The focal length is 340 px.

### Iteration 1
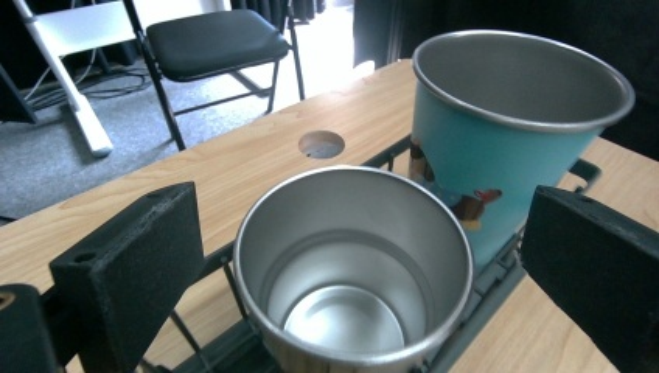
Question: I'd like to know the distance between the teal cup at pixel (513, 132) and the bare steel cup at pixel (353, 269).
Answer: ~3.5 inches.

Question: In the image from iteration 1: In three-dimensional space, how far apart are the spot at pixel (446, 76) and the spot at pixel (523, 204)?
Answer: ~3.0 inches.


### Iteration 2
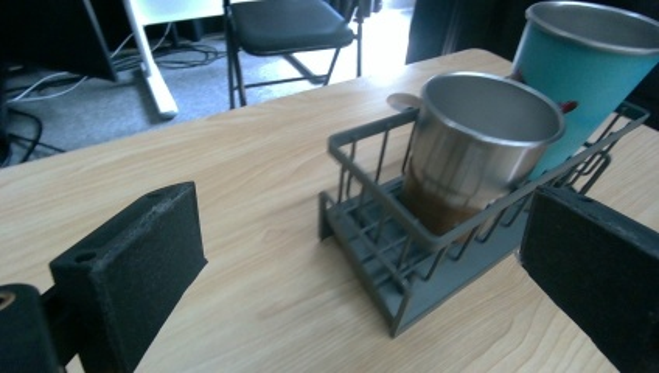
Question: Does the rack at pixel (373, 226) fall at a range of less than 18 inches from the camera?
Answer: Yep.

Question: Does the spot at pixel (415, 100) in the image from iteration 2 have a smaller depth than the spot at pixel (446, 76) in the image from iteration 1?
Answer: Nope.

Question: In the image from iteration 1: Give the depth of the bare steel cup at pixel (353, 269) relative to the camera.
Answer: ~6.3 inches.

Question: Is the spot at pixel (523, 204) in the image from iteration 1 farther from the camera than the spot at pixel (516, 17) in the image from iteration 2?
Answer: Nope.

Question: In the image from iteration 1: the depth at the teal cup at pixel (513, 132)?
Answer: ~4.6 inches.

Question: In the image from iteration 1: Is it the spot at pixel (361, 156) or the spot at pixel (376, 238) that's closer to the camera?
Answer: The spot at pixel (376, 238).

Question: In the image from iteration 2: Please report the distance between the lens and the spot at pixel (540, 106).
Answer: ~7.9 inches.

